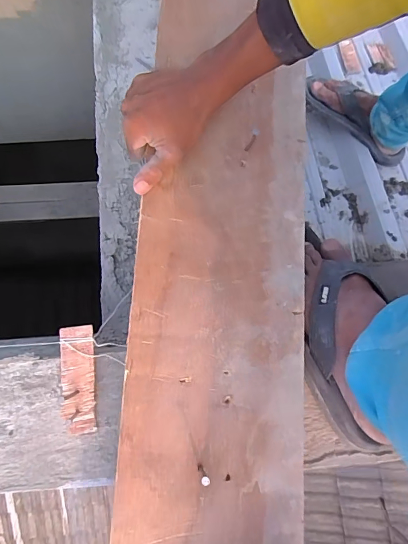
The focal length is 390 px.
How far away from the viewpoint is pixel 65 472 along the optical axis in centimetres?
43.3

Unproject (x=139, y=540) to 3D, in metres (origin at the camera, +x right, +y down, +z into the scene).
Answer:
(-0.062, 0.245, 0.377)

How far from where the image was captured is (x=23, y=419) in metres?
0.436

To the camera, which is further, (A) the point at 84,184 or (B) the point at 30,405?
(A) the point at 84,184

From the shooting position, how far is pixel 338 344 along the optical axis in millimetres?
442

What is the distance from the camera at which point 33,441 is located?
43.5 cm

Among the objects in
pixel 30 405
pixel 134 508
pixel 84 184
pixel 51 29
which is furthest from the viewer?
pixel 84 184

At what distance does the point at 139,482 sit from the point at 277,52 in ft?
1.354

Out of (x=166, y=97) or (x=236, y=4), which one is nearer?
(x=166, y=97)

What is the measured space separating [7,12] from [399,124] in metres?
1.277

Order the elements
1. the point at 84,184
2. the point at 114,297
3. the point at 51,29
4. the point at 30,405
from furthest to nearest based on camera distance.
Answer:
1. the point at 84,184
2. the point at 51,29
3. the point at 114,297
4. the point at 30,405

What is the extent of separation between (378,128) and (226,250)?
57.7 centimetres

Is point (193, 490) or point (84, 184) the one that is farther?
point (84, 184)

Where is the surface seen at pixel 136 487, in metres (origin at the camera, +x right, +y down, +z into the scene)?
(-0.065, 0.200, 0.380)

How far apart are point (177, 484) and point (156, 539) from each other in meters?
0.051

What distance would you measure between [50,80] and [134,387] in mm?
1684

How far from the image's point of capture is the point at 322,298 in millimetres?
463

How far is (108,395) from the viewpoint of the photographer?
17.71 inches

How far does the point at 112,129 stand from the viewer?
24.91 inches

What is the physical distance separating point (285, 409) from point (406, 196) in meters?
0.657

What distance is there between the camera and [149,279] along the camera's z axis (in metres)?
0.409

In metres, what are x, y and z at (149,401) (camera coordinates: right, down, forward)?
(-0.056, 0.125, 0.392)

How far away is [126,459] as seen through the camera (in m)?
0.381
